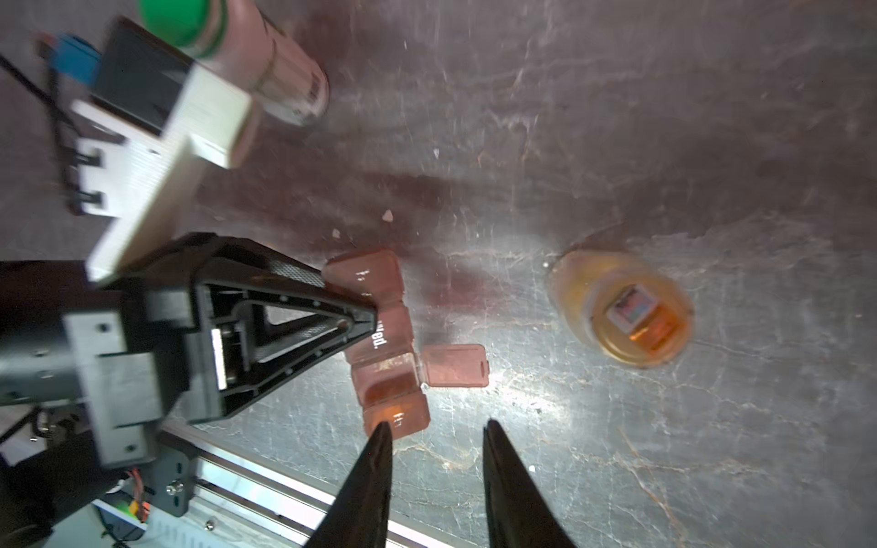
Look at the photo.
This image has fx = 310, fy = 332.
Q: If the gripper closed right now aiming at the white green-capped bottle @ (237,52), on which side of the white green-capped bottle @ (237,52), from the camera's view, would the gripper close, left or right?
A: right
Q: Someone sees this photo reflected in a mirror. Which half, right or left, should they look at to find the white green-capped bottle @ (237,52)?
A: right
